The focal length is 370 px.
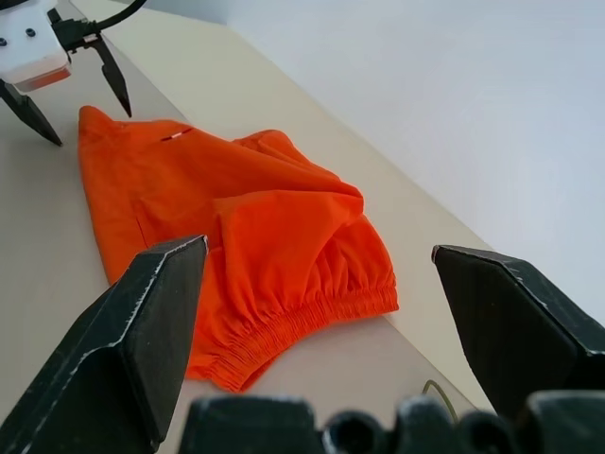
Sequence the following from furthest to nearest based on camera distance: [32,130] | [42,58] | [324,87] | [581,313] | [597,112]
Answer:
[324,87]
[597,112]
[32,130]
[42,58]
[581,313]

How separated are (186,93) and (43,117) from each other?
21.7cm

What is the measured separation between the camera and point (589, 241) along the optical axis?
19.89 inches

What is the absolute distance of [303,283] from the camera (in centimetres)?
28.7

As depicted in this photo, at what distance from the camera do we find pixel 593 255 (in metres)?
0.507

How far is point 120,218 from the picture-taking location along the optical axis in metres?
0.291

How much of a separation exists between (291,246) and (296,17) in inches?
22.69

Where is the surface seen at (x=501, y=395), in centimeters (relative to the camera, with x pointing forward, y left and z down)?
(7.2, -4.0, 3.3)

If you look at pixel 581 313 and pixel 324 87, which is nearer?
pixel 581 313

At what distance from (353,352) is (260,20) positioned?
0.678 m

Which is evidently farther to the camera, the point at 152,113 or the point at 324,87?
the point at 324,87

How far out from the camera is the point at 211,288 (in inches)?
10.46

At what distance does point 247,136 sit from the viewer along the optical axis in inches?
18.87

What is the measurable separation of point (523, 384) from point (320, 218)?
9.07 inches

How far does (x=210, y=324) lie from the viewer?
252 millimetres

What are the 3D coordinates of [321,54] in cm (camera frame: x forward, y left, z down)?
(67.6, -4.5, -31.1)

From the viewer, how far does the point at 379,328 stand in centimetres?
33.8

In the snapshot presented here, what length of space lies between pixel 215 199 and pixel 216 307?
98 millimetres

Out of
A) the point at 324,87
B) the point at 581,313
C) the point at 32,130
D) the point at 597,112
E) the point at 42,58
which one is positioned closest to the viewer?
the point at 581,313

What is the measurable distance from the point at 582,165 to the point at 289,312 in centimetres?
46.3

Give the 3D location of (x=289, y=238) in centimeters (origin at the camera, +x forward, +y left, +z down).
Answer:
(28.8, 0.6, 1.0)

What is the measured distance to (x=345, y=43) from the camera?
647 mm

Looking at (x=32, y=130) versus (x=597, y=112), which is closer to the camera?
(x=32, y=130)
